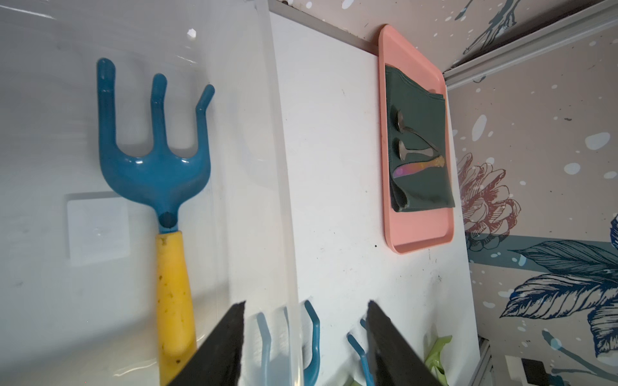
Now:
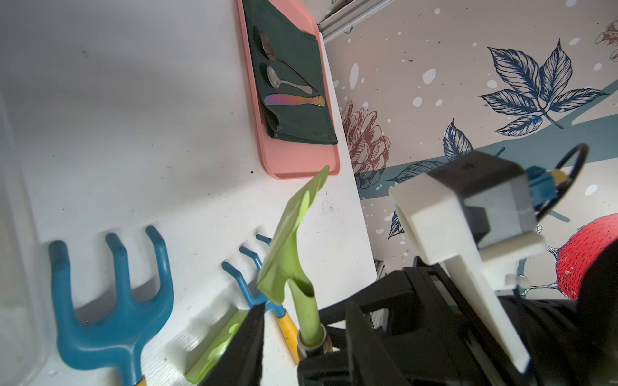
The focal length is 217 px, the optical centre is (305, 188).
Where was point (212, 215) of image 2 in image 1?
[344, 289]
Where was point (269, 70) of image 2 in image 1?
[400, 145]
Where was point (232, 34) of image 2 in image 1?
[373, 116]
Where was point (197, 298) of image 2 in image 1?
[328, 366]
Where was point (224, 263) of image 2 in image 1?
[349, 336]
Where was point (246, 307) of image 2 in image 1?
[362, 382]
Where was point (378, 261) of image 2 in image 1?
[481, 339]
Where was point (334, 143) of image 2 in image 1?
[450, 206]
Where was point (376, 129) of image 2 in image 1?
[501, 189]
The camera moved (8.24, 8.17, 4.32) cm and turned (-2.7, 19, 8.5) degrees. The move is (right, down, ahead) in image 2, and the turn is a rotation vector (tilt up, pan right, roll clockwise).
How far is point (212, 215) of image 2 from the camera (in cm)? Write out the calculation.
In image 1: (344, 289)
Lens distortion: small, but non-square pixels can throw off triangulation
Depth ≈ 25.9 cm
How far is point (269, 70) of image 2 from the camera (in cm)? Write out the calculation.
In image 1: (400, 145)
Lens distortion: small, but non-square pixels can throw off triangulation
Depth ≈ 36.6 cm
